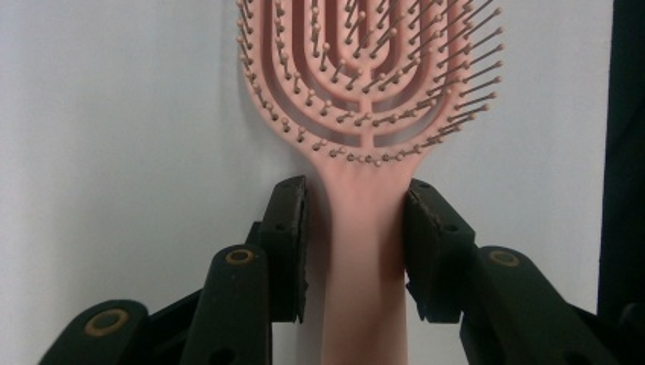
pixel 315,259 depth value = 9.4 centimeters.
pixel 533,47 depth value = 10.8 centimeters.
the brush handle at 364,303 depth value = 8.0 centimeters.
